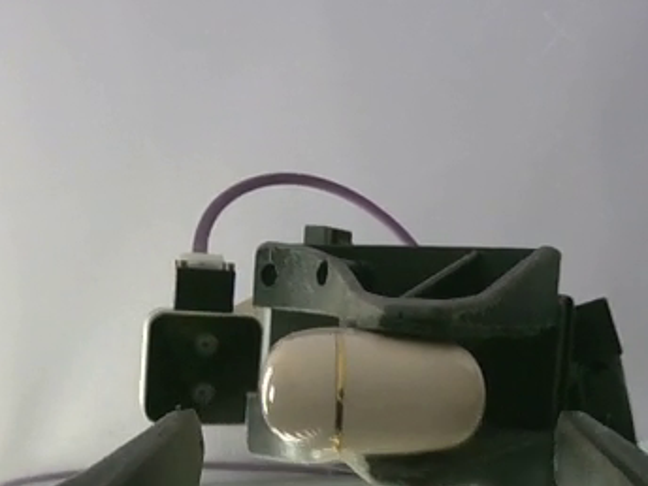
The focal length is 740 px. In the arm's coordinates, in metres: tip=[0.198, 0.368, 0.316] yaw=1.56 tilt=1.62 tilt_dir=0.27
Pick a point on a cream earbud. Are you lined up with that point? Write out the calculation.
Cream earbud: pixel (347, 394)
Going straight down, the gripper lands at: (472, 419)
Offset right in the picture ~ -0.019 m
Offset up in the picture ~ 0.000 m
Picture right, in the arm's axes = (cos(yaw), sin(yaw)) = (cos(1.56), sin(1.56)) = (0.011, 1.000)
Picture up, in the arm's axes = (-sin(yaw), cos(yaw)) = (-1.000, 0.011)
Move = offset right * picture right + offset up * picture up = -0.019 * (0.011, 1.000) + 0.000 * (-1.000, 0.011) = (0.000, -0.019) m
Target = tip + move = (0.198, 0.368) + (0.000, -0.019) = (0.198, 0.349) m
Length of the move = sqrt(0.000**2 + (-0.019)**2) = 0.019 m
Lined up (within 0.02 m)? 0.019 < 0.02, so yes
